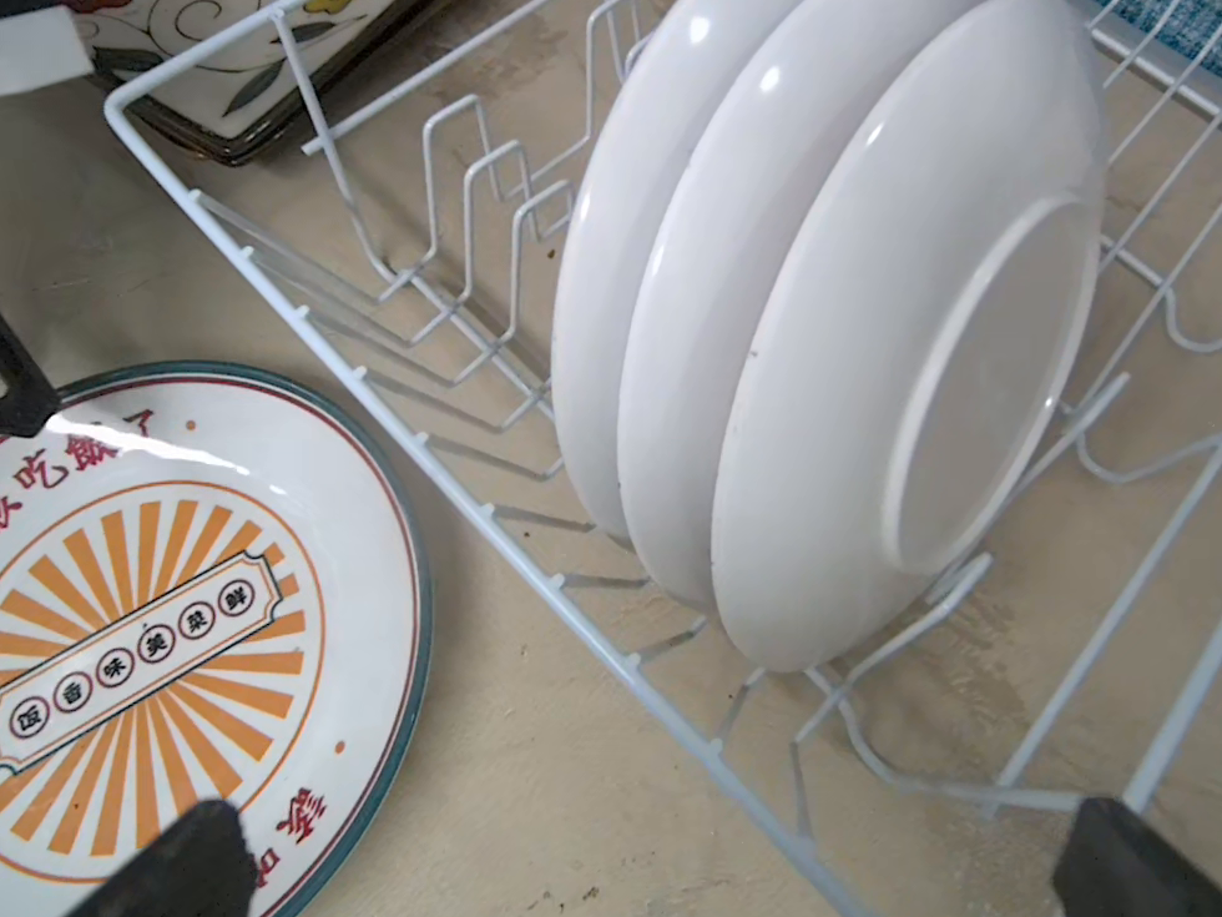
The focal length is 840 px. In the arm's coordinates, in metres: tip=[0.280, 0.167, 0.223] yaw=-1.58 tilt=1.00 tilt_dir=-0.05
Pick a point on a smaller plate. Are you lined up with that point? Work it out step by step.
Smaller plate: pixel (924, 318)
Going straight down, the gripper lands at: (608, 891)
Offset right in the image ~ 0.071 m
Offset up in the image ~ 0.110 m
Image right, in the arm's axes = (cos(yaw), sin(yaw)) = (cos(-1.58), sin(-1.58)) = (-0.009, -1.000)
Image up, in the arm's axes = (-sin(yaw), cos(yaw)) = (1.000, -0.009)
Move = offset right * image right + offset up * image up = 0.071 * (-0.009, -1.000) + 0.110 * (1.000, -0.009) = (0.109, -0.072) m
Goal = tip + move = (0.280, 0.167) + (0.109, -0.072) = (0.389, 0.095) m
Length of the move = sqrt(0.109**2 + (-0.072)**2) = 0.131 m
Lined up (within 0.02 m)? 0.131 >= 0.02, so no
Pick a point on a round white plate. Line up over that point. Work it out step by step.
Round white plate: pixel (126, 625)
Going straight down, the gripper lands at: (608, 891)
Offset right in the image ~ -0.171 m
Offset up in the image ~ 0.076 m
Image right, in the arm's axes = (cos(yaw), sin(yaw)) = (cos(-1.58), sin(-1.58)) = (-0.009, -1.000)
Image up, in the arm's axes = (-sin(yaw), cos(yaw)) = (1.000, -0.009)
Move = offset right * image right + offset up * image up = -0.171 * (-0.009, -1.000) + 0.076 * (1.000, -0.009) = (0.078, 0.170) m
Goal = tip + move = (0.280, 0.167) + (0.078, 0.170) = (0.358, 0.337) m
Length of the move = sqrt(0.078**2 + 0.170**2) = 0.187 m
Already lined up (within 0.02 m)? 0.187 >= 0.02, so no
